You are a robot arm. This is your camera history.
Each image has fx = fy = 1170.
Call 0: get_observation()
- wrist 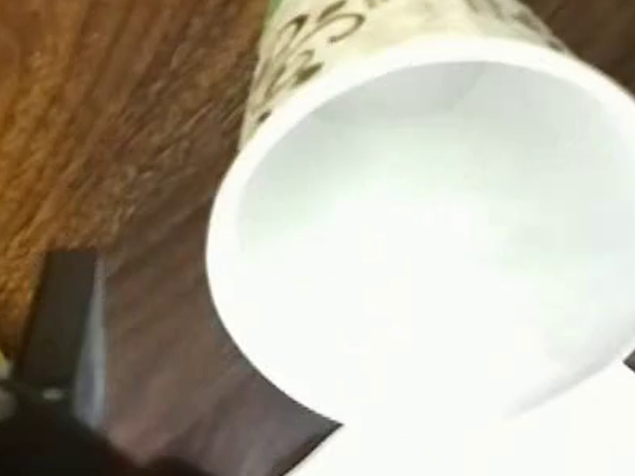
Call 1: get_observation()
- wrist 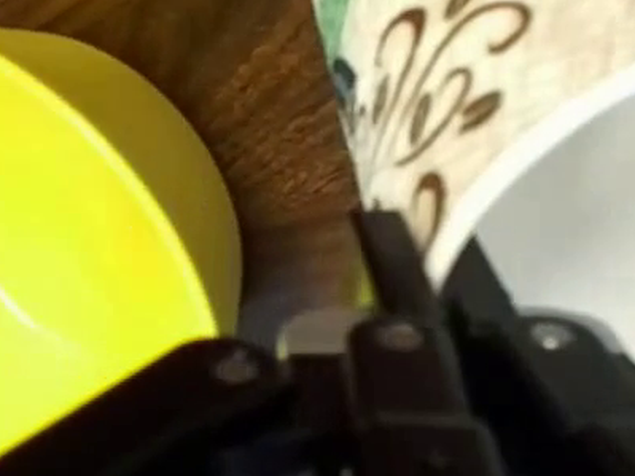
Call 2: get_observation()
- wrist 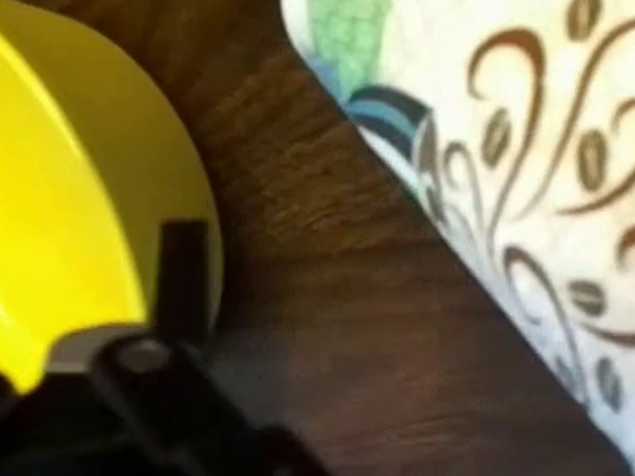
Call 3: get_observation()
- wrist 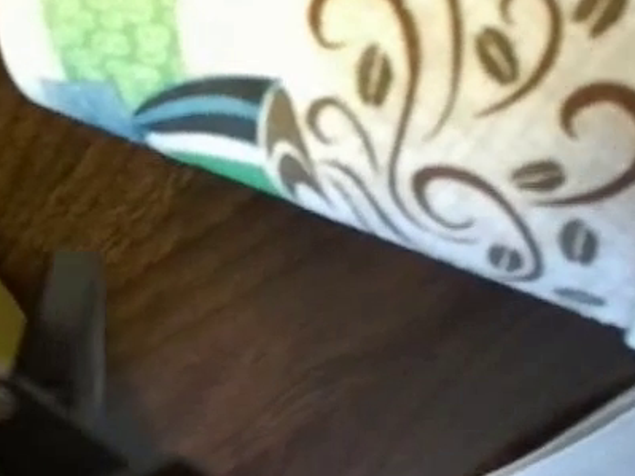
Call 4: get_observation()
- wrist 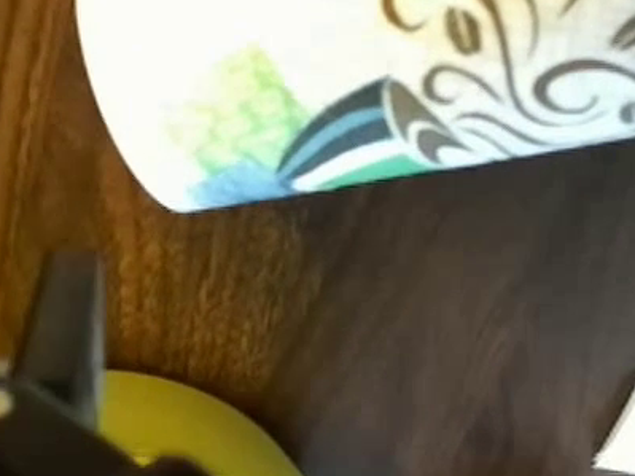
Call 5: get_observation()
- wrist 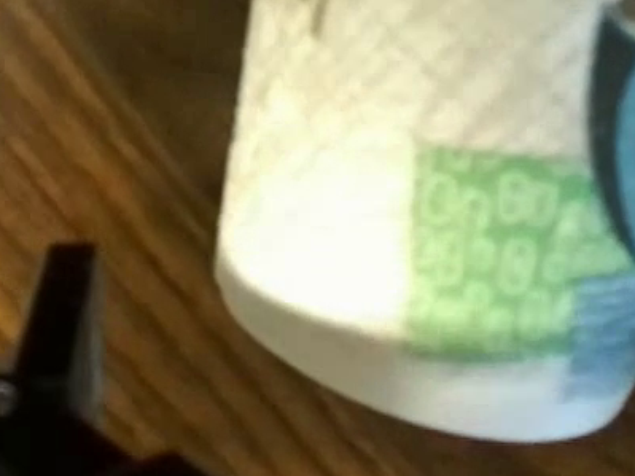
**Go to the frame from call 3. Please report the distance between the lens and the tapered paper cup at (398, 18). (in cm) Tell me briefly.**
Estimated at 16.3 cm.

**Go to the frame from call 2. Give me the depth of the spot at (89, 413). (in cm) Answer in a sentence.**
It's 12.0 cm away.

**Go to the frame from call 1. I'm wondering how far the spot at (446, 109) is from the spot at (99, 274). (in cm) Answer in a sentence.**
It's about 24.7 cm.

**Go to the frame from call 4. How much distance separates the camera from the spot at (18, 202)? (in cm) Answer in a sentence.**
It's roughly 30.0 cm from the lens.

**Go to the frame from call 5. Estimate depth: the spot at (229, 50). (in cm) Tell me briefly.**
18.7 cm or so.

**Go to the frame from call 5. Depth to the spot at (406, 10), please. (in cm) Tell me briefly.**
12.4 cm or so.

